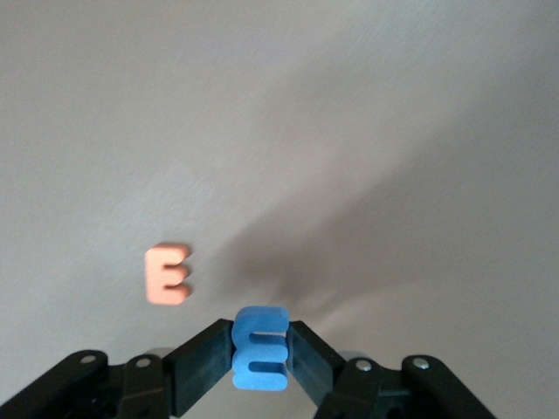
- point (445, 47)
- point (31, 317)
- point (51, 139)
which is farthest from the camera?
point (31, 317)

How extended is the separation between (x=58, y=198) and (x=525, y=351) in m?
0.270

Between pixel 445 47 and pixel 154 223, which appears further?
pixel 154 223

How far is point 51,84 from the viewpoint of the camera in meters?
0.174

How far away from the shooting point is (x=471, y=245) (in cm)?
17.5

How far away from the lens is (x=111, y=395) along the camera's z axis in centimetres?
9.9

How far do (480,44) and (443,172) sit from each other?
60mm

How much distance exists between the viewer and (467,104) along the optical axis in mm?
161

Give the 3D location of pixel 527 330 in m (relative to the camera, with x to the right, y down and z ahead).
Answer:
(0.133, 0.063, 0.181)

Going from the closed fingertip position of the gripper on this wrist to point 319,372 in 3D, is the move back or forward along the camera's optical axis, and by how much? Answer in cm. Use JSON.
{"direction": "back", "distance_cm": 5.4}

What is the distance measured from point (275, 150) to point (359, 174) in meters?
0.044

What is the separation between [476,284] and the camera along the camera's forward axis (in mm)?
178

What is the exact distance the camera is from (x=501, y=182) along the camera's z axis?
0.167 m

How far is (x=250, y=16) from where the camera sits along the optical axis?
0.161 metres

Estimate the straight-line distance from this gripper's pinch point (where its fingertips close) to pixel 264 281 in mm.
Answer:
33

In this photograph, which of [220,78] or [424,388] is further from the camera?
[220,78]

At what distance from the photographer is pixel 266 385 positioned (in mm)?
143

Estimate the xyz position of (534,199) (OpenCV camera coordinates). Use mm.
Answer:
(126, -7, 168)

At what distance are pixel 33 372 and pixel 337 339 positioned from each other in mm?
191

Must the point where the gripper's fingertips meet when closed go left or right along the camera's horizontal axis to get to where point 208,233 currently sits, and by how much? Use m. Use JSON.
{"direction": "left", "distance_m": 0.030}

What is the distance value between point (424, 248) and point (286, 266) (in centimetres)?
7.4

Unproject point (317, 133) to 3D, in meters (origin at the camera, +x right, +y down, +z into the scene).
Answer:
(0.018, -0.040, 0.169)

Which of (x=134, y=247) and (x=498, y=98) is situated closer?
(x=498, y=98)

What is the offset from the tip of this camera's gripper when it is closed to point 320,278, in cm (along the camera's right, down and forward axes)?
(3.1, -2.7, 2.0)

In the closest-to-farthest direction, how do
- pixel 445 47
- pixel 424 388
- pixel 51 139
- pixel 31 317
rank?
1. pixel 424 388
2. pixel 445 47
3. pixel 51 139
4. pixel 31 317

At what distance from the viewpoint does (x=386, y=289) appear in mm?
183

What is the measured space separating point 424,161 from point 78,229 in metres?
0.190
